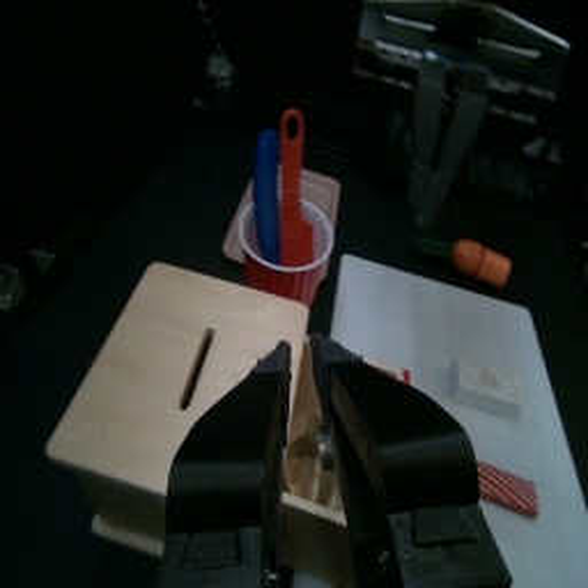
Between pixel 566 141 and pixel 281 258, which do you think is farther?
pixel 566 141

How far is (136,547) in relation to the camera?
291 mm

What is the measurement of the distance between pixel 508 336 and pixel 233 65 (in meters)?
0.71

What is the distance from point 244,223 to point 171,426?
0.18 meters

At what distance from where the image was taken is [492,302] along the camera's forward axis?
503 millimetres

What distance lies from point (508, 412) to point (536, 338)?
0.13 metres

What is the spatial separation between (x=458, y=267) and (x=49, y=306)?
0.54 metres

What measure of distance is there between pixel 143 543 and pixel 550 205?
0.74 m

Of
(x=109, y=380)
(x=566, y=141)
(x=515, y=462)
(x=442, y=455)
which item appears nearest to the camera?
(x=442, y=455)

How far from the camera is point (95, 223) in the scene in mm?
498

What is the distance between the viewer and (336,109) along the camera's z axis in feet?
2.56

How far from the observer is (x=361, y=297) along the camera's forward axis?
1.573 feet

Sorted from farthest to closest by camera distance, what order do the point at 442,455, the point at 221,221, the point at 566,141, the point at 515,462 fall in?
1. the point at 566,141
2. the point at 221,221
3. the point at 515,462
4. the point at 442,455

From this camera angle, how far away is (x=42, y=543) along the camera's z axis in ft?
0.96

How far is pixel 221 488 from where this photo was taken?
70mm

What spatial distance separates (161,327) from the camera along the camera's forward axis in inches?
11.14

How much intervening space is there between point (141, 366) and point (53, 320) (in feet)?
0.74

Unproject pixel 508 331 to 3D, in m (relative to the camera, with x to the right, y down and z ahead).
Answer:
(0.283, 0.035, 0.474)

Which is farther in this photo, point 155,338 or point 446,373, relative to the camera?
point 446,373

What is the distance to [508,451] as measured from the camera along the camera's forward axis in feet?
1.25

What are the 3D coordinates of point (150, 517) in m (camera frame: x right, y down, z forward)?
(-0.101, 0.115, 0.248)

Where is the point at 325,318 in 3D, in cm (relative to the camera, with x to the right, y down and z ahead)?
(3.7, 2.0, 45.4)

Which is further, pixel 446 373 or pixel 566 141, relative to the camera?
pixel 566 141
